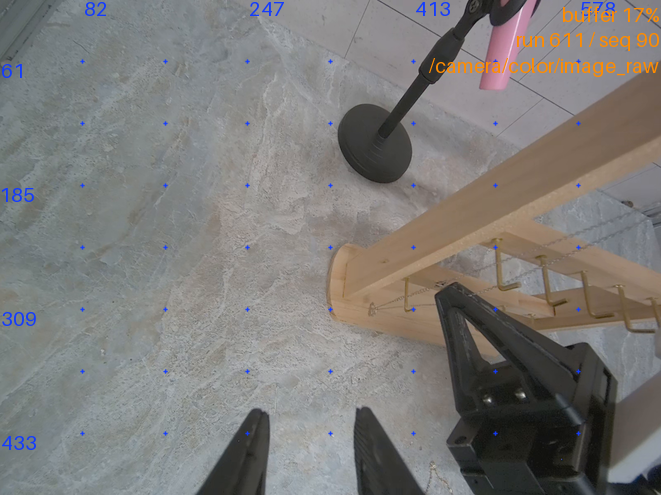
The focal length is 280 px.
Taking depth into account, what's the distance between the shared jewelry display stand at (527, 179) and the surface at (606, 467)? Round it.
0.15 meters
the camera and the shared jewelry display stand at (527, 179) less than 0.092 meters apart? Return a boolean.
false
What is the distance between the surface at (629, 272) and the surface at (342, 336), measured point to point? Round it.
0.23 meters
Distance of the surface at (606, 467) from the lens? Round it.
0.15 meters
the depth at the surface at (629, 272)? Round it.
0.21 meters
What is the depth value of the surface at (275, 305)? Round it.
0.28 meters
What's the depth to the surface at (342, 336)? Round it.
0.30 meters
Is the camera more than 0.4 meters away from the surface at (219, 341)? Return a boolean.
false
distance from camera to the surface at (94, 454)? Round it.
0.19 meters
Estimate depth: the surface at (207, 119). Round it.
0.32 meters
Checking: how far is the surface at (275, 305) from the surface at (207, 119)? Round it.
0.22 meters
